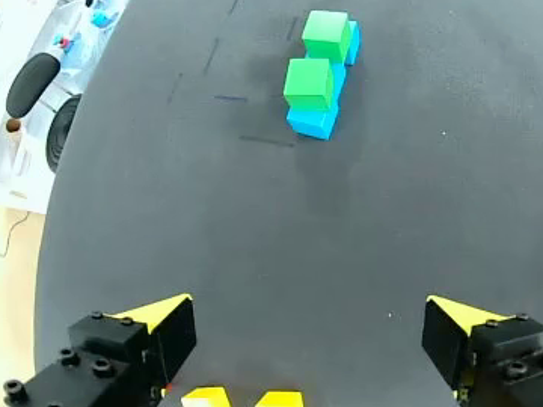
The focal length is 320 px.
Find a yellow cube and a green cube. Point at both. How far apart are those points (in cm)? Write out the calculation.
Yellow cube: pixel (207, 404), depth ~ 20.7 cm
Green cube: pixel (308, 91), depth ~ 21.0 cm
Offset in the image plane ~ 25.9 cm
Depth offset = 21.0 - 20.7 = 0.3 cm
Total distance = sqrt(offset in the image plane**2 + depth offset**2) = sqrt(25.9**2 + 0.3**2) = 25.9 cm
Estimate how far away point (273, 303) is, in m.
0.245
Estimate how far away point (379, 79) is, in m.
0.262
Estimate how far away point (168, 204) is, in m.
0.285
